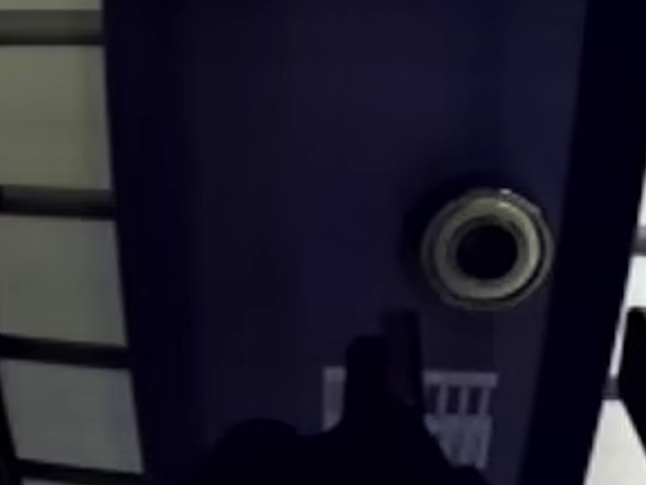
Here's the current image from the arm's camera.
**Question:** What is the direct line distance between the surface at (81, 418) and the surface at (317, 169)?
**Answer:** 11.7 cm

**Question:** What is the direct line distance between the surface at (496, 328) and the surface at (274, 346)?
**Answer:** 6.3 cm

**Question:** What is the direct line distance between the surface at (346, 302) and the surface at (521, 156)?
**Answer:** 6.2 cm

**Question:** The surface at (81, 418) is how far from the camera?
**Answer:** 26.8 cm

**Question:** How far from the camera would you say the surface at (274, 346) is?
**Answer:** 24.3 cm

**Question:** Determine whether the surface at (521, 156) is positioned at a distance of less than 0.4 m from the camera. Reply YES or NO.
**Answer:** YES

